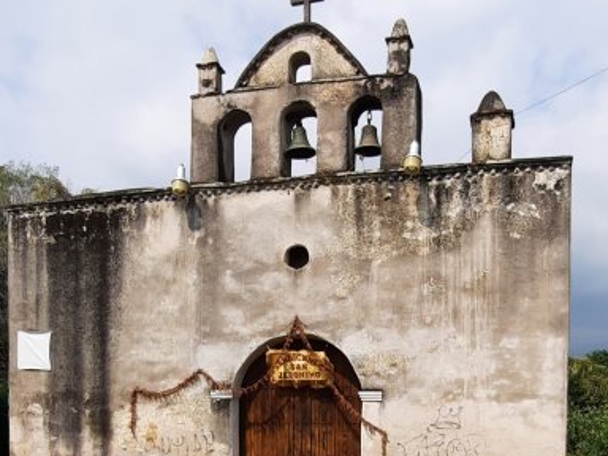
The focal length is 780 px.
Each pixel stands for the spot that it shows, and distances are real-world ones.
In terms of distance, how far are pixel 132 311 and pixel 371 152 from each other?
434 centimetres

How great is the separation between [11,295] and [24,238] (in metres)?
0.96

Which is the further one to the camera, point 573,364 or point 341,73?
point 573,364

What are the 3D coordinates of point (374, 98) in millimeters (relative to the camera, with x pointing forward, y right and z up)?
(11503, 1004, 1860)

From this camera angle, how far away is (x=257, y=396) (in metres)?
11.2

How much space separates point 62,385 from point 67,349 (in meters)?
0.57

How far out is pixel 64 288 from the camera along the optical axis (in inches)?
476

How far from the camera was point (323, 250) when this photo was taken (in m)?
11.0

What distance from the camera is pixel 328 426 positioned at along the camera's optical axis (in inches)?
430

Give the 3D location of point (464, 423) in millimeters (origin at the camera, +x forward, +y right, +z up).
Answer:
(10217, 2096, -2570)

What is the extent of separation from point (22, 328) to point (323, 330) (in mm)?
4932

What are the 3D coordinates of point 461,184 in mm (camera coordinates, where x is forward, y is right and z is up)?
(10704, 2107, 575)

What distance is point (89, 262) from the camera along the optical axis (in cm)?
1202

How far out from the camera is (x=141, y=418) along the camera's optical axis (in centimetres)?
1139

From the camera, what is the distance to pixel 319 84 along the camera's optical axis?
455 inches

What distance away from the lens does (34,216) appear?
12.4 meters

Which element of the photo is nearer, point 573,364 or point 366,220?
point 366,220

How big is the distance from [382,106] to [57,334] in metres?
6.08

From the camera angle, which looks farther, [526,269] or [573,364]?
[573,364]

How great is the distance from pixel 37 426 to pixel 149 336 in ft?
7.91

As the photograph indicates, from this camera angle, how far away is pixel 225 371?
11.2 meters
